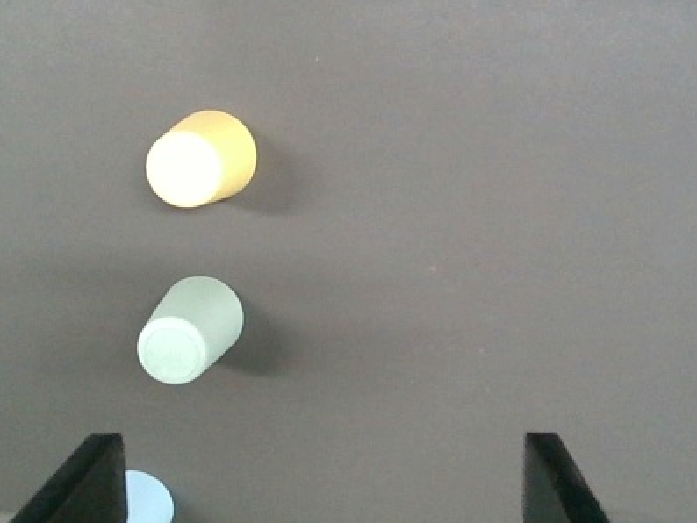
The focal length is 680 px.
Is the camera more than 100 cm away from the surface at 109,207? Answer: No
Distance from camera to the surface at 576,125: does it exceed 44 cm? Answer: Yes
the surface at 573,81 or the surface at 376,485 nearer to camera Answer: The surface at 573,81
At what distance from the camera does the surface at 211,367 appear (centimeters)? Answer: 63.1 cm
